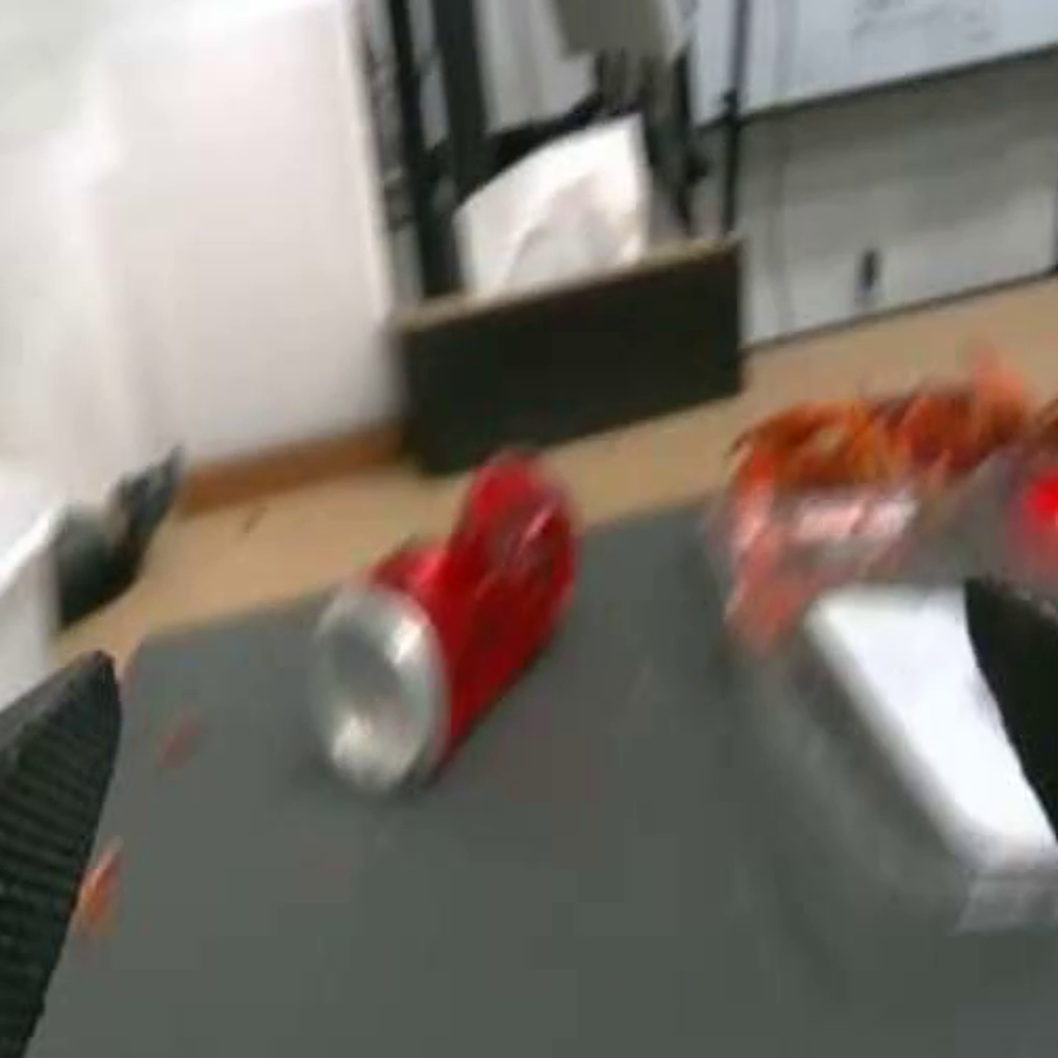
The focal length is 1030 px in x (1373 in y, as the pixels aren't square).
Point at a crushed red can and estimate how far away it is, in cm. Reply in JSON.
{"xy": [420, 647], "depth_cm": 33.7}
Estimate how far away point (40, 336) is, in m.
0.71
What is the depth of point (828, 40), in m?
2.50
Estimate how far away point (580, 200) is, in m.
0.68
